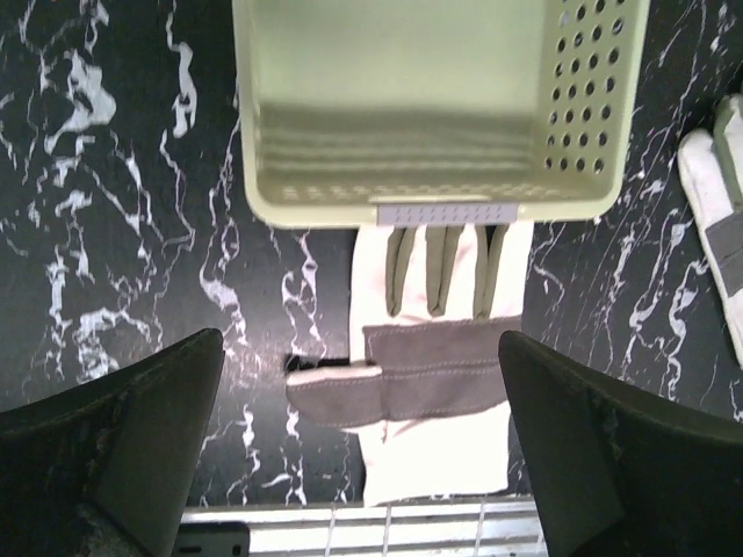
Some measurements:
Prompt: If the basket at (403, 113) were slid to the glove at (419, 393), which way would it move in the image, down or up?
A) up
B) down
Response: B)

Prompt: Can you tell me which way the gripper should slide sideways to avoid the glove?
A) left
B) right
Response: A)

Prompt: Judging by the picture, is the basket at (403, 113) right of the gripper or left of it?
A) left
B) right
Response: B)

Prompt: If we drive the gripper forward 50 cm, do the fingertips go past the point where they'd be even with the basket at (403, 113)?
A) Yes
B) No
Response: A)

